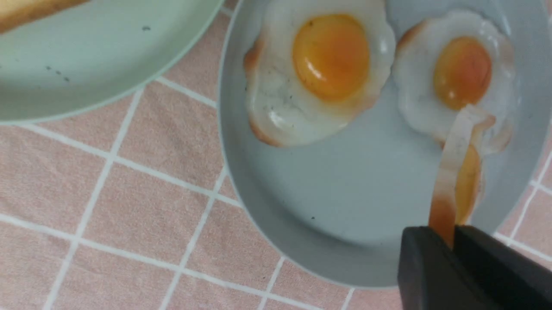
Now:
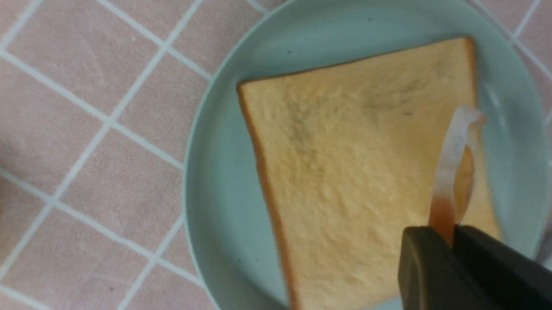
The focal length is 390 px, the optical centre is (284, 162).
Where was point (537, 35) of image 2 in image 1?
out of view
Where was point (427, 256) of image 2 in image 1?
on the gripper
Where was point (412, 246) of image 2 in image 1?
on the gripper
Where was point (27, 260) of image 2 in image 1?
out of view
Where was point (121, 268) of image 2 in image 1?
out of view
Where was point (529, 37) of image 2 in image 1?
out of view
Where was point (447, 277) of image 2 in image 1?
on the gripper
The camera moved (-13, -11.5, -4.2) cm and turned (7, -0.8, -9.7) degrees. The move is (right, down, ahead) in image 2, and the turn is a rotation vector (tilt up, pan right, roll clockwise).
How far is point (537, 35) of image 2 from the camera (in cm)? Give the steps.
In image 1: out of view, so can't triangulate
Depth by eye ≈ 22.6 cm
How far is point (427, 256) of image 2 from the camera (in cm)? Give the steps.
In image 1: it moves with the camera, so can't triangulate
Depth by eye ≈ 9.1 cm
